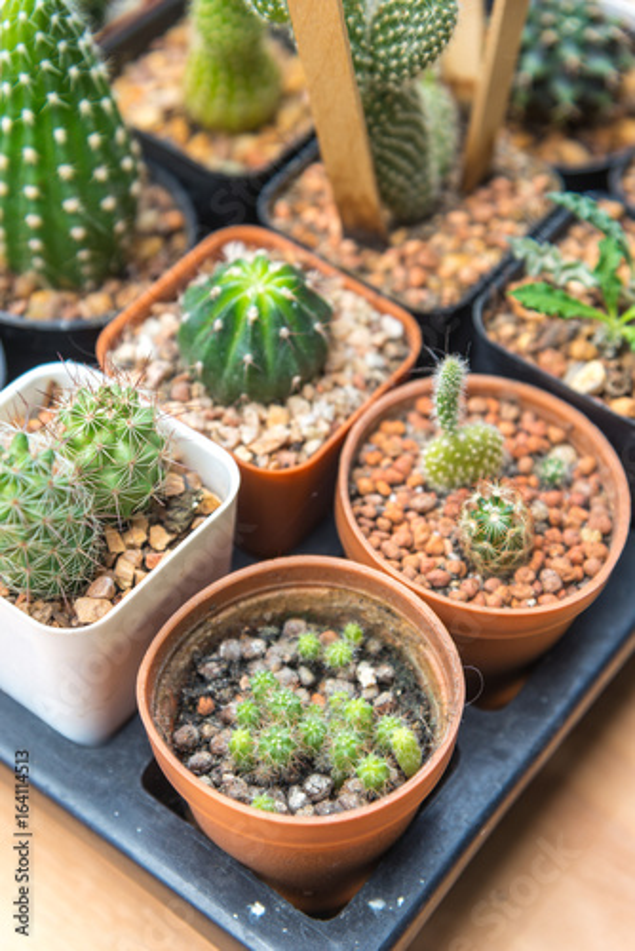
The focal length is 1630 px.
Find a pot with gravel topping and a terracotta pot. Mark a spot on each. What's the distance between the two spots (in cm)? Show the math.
Pot with gravel topping: pixel (301, 697), depth ≈ 33.8 cm
Terracotta pot: pixel (312, 837), depth ≈ 30.9 cm
Gap across the image ≈ 2.3 cm
Depth gap = 33.8 - 30.9 = 2.9 cm
Distance = √(gap across the image² + depth gap²) = √(2.3² + 2.9²) = 3.7 cm
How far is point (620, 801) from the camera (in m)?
0.368
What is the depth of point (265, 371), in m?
0.372
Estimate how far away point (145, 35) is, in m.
0.496
